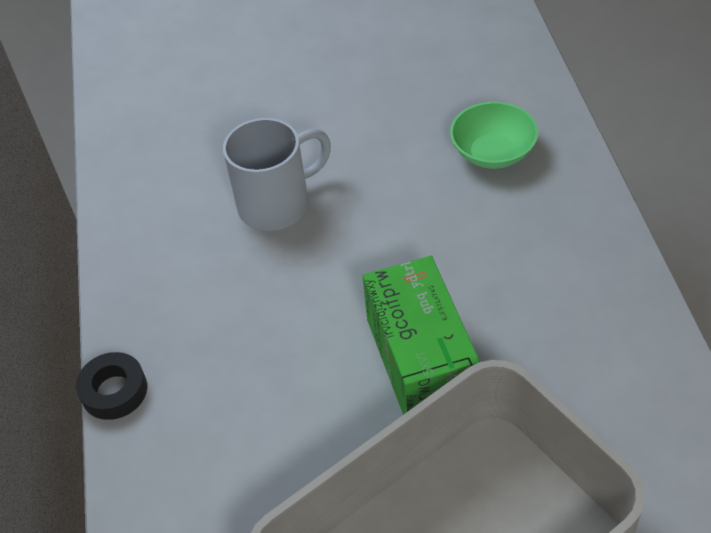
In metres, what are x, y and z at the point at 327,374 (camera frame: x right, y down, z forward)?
(-0.026, 0.099, 0.953)

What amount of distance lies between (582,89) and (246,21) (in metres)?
1.267

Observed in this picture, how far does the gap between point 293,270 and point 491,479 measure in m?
0.295

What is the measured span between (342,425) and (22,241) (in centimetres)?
65.5

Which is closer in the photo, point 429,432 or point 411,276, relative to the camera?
point 429,432

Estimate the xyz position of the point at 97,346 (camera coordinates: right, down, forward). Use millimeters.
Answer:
(-246, 76, 993)

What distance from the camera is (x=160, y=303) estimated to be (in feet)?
3.345

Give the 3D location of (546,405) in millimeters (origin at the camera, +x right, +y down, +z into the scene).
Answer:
(152, 111, 830)

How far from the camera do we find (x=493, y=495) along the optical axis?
2.827 ft

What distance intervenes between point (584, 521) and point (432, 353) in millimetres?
183

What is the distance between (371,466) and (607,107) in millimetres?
1681

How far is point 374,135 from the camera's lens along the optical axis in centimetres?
114.6

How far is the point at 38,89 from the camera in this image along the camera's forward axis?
2514 mm

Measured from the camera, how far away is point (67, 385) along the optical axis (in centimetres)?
147.1

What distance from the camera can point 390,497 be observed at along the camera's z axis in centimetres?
86.8

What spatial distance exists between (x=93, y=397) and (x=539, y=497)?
0.401 m

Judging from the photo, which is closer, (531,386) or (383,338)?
(531,386)

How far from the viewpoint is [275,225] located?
106.3cm

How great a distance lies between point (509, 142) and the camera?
3.668 feet

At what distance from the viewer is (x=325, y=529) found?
84.6 centimetres
